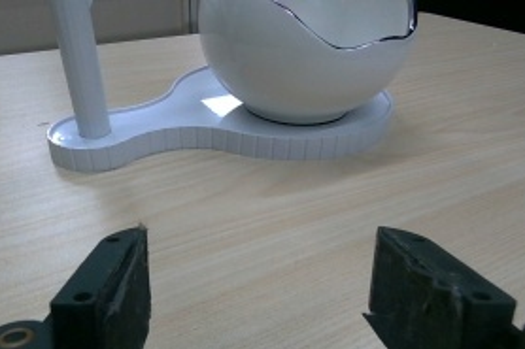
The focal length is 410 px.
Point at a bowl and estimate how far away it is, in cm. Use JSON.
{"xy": [304, 55], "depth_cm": 21.3}
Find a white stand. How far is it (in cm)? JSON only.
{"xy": [199, 117], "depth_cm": 26.7}
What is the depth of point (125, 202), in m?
0.210
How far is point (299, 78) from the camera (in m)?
0.223
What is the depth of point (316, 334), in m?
0.146
